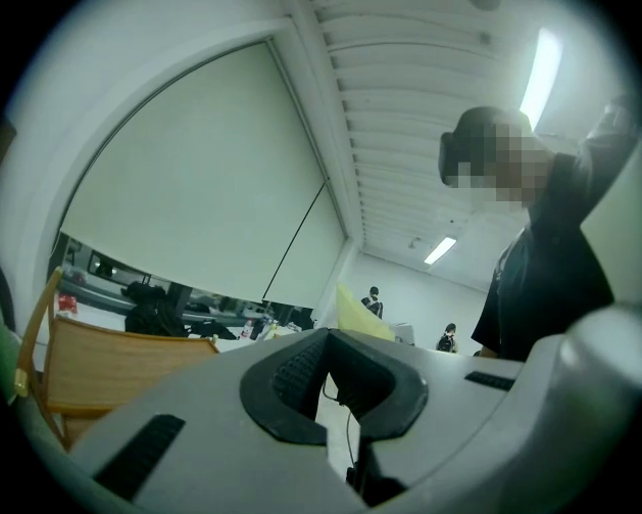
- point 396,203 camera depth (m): 2.3
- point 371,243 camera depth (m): 3.9
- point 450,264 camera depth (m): 2.9
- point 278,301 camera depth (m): 1.9
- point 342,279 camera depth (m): 3.5
